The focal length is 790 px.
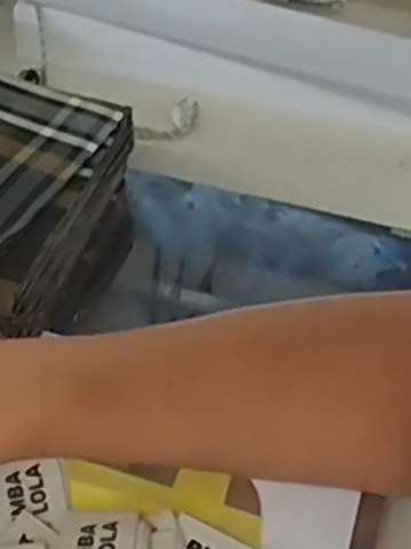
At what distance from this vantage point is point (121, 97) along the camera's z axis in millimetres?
594

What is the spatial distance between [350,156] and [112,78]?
182 millimetres

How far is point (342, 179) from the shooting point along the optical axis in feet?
1.781

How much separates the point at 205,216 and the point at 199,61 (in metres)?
0.166

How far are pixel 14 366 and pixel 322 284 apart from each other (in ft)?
0.641

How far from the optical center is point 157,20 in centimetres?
55.9

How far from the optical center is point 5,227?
388 millimetres

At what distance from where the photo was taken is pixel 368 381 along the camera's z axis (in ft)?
1.044

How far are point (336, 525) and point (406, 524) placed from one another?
40 mm

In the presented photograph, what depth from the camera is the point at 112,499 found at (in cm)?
34.9

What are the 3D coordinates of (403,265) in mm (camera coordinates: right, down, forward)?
(113, -4, 467)

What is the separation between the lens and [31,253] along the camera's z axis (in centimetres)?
38.1

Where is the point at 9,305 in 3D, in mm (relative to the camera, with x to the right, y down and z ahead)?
(-91, 15, 368)

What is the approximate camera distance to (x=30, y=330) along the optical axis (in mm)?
398

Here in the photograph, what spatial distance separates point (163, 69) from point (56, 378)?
0.360 m

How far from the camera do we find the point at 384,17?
611 millimetres

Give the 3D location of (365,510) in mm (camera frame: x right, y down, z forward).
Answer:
(74, 109, 360)
